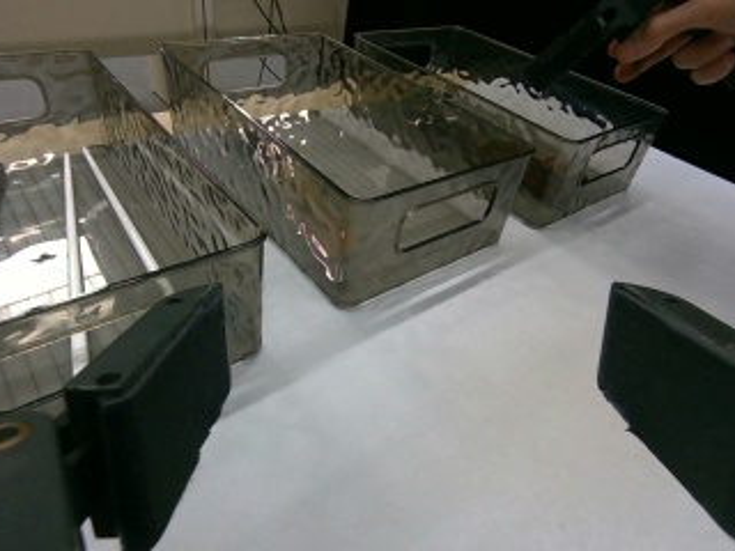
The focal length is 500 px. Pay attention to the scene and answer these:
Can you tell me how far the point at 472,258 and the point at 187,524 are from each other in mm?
242

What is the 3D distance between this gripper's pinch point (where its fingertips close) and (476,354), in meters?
0.181

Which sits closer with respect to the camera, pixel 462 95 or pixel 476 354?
pixel 476 354

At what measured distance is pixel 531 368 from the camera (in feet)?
0.920

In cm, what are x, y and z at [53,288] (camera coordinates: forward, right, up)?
(27.9, -17.5, -0.7)

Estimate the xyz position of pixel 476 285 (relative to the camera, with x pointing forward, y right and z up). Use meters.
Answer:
(0.331, 0.073, -0.007)

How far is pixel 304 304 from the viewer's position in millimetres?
298

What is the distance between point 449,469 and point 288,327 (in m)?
0.115

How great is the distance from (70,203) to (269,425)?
0.733 ft

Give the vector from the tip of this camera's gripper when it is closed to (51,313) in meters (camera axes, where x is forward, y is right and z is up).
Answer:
(0.058, -0.119, -0.005)

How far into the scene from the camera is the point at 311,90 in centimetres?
49.5

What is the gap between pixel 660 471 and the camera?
23.8cm

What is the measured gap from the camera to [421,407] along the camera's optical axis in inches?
9.84

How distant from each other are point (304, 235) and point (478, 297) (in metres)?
0.118

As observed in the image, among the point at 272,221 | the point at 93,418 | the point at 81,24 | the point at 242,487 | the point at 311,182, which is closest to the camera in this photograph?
the point at 93,418

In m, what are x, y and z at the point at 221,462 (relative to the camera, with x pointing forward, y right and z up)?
(0.215, -0.063, -0.080)

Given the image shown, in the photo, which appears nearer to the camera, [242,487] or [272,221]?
[242,487]

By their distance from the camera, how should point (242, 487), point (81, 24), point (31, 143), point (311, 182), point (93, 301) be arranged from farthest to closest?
point (81, 24) > point (31, 143) > point (311, 182) > point (242, 487) > point (93, 301)

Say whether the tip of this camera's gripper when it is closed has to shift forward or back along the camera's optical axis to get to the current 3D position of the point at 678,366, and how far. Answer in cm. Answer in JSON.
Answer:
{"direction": "back", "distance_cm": 3.5}

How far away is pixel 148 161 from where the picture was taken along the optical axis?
324mm

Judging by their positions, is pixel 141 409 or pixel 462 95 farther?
pixel 462 95

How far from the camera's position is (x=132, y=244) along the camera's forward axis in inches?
12.38

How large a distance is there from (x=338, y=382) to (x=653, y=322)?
19.0cm

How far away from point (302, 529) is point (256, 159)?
21.6 cm

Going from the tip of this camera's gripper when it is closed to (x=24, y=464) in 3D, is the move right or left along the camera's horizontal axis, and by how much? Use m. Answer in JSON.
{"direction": "left", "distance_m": 0.049}

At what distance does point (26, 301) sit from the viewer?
10.61 inches

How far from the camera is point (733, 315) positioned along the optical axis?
34.1 cm
